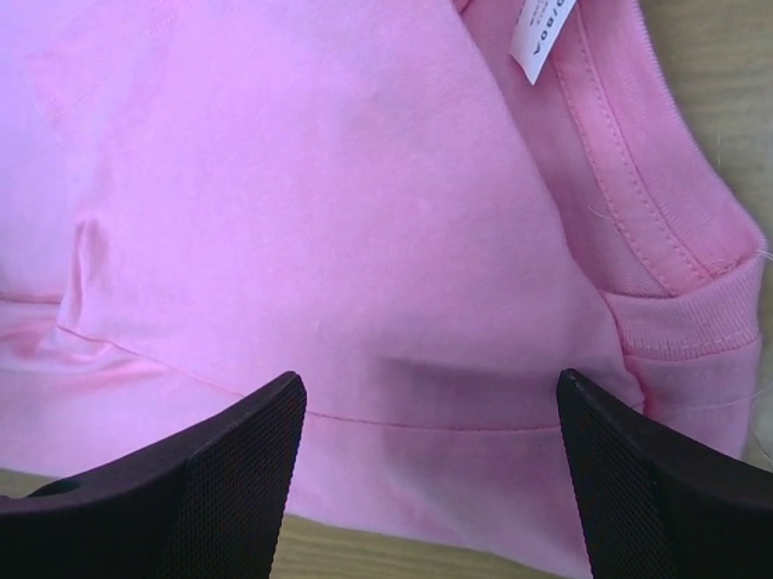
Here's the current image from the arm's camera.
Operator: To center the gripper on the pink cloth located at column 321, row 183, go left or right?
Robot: left
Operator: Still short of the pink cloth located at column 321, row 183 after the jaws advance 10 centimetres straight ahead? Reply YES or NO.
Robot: NO
